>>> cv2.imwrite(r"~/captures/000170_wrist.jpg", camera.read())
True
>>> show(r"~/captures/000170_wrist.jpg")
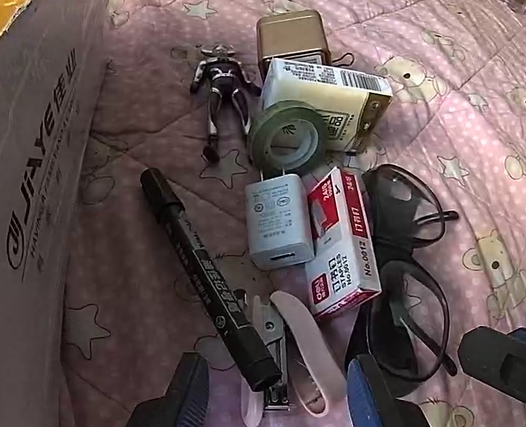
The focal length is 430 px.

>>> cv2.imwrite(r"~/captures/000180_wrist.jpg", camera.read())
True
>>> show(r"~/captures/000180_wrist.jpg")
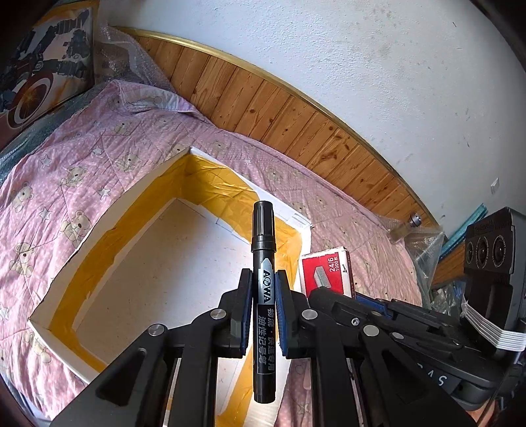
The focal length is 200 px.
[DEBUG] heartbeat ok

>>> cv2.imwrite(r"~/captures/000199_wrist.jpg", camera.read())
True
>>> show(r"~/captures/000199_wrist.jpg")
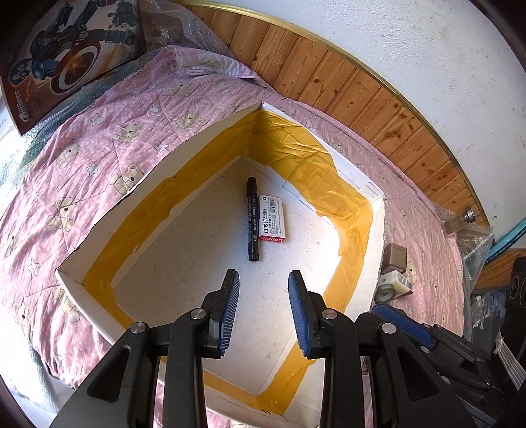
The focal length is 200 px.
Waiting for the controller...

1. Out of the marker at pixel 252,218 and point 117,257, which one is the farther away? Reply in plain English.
Of the marker at pixel 252,218 and point 117,257, the camera is farther from the marker at pixel 252,218.
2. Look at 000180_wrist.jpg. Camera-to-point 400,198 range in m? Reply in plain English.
Measured from the camera, point 400,198 is 0.73m away.
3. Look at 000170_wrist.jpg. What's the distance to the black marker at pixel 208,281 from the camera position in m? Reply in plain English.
The camera is separated from the black marker at pixel 208,281 by 0.18m.
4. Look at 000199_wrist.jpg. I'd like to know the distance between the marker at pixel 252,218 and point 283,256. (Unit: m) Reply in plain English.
Straight-line distance, the marker at pixel 252,218 to point 283,256: 0.07m.
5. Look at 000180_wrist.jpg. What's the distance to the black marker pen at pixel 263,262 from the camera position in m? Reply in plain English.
Relative to the camera, the black marker pen at pixel 263,262 sits at a depth of 0.12m.
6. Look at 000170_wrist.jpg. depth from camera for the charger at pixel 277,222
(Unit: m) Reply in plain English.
The estimated depth of the charger at pixel 277,222 from the camera is 0.21m.
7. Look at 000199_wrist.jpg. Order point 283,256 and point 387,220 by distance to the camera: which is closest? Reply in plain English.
Depth-wise, of point 283,256 and point 387,220, the nearer is point 283,256.
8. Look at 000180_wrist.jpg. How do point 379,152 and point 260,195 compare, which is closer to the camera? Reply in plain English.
Comparing point 379,152 and point 260,195, the smaller distance from the camera belongs to point 260,195.
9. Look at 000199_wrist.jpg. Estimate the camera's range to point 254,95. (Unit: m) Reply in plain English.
Measured from the camera, point 254,95 is 0.47m away.
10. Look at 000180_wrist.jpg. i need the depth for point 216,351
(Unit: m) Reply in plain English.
Point 216,351 is at a depth of 0.07m.
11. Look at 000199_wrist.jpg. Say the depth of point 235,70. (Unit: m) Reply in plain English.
Seen from the camera, point 235,70 lies at a depth of 0.47m.
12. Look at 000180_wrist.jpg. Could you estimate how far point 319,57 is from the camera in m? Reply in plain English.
As far as I can tell, point 319,57 is 0.41m from the camera.
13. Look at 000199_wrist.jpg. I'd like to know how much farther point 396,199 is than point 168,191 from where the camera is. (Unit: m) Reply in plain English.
From the camera, point 396,199 is more distant than point 168,191 by 0.32m.
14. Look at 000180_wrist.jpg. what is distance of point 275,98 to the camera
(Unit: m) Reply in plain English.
The depth of point 275,98 is 0.52m.
